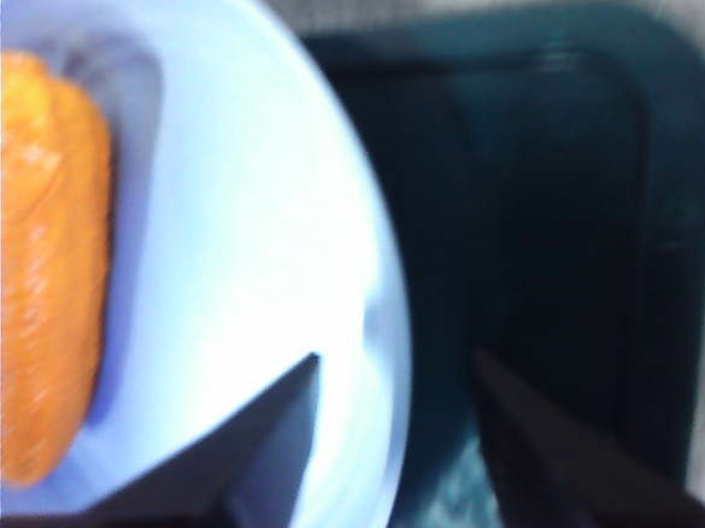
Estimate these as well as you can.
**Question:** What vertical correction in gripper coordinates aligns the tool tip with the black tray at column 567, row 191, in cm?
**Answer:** The TCP, moving up or down in the gripper frame to center on the black tray at column 567, row 191, needs to go 4.0 centimetres up.

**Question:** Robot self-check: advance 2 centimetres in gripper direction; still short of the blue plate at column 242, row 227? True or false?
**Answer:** true

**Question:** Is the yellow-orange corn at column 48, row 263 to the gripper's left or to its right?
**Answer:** My answer: left.

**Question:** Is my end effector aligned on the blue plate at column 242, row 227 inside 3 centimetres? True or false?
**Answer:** false

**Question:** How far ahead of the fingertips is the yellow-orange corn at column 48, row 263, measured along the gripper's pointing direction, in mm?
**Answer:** Close to 37 millimetres.

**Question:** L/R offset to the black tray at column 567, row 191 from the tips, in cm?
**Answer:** For the black tray at column 567, row 191: 3.5 centimetres to the right.

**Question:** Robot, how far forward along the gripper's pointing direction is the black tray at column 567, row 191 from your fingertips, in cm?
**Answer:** 0.7 centimetres more.

